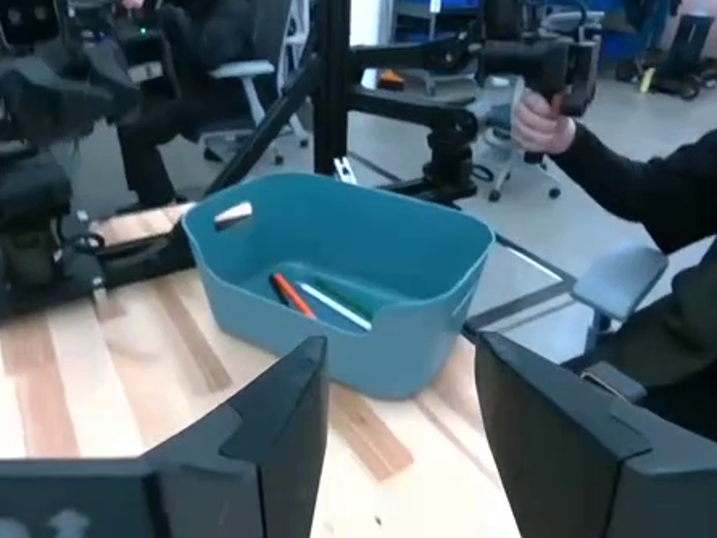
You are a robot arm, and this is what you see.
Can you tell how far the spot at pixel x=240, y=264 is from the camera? 23.3 in
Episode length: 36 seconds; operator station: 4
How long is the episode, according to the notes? 36 seconds
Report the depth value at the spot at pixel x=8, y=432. 16.4 in
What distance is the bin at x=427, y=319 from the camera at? 16.0 in
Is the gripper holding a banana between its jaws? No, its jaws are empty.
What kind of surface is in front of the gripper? It's a light wooden tabletop with some darker brown strips.
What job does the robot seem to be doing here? Putting pens or markers in a bin
